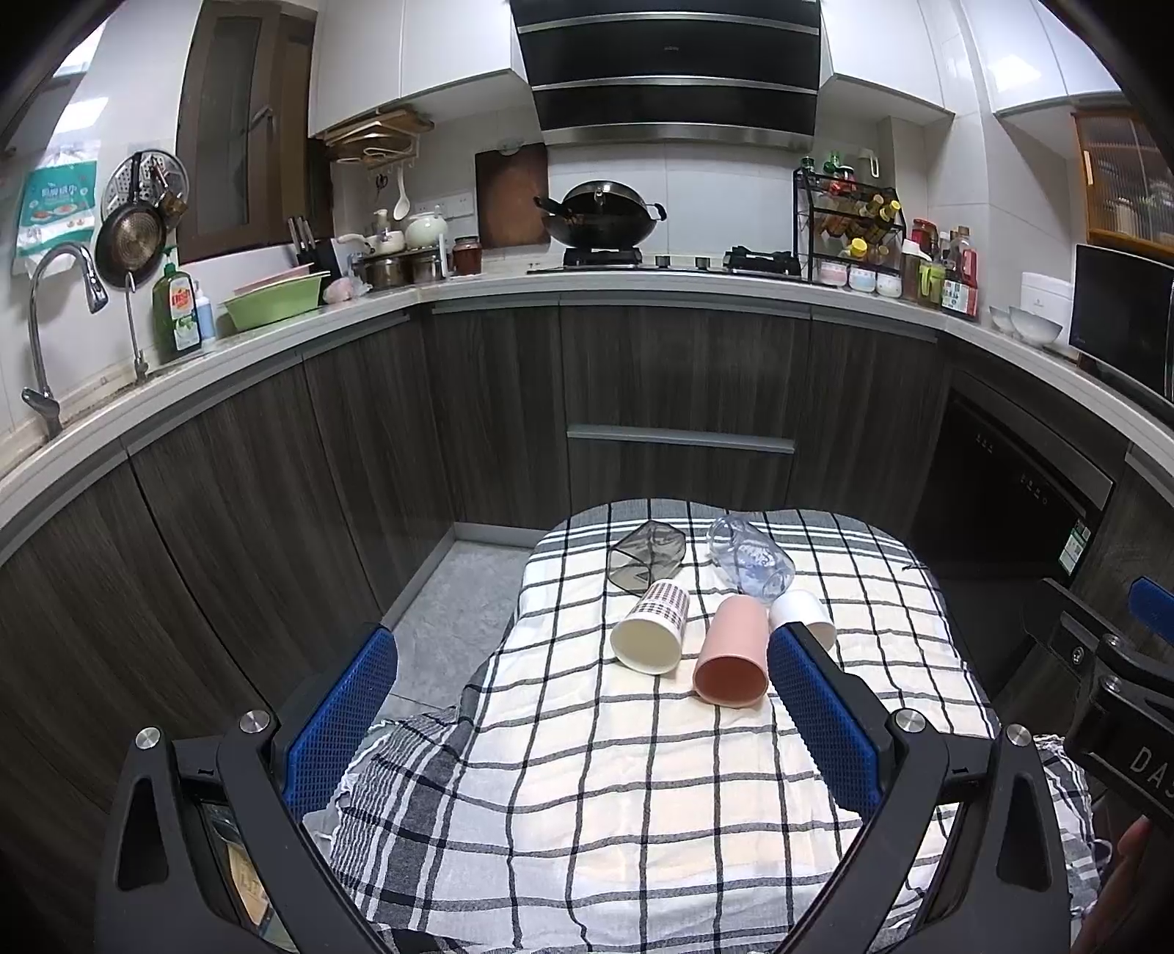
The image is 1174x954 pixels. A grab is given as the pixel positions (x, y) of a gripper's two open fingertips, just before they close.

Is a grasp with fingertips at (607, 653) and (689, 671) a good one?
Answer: No

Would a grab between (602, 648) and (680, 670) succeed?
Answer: No

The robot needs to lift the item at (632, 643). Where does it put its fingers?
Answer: [[624, 608], [699, 633]]

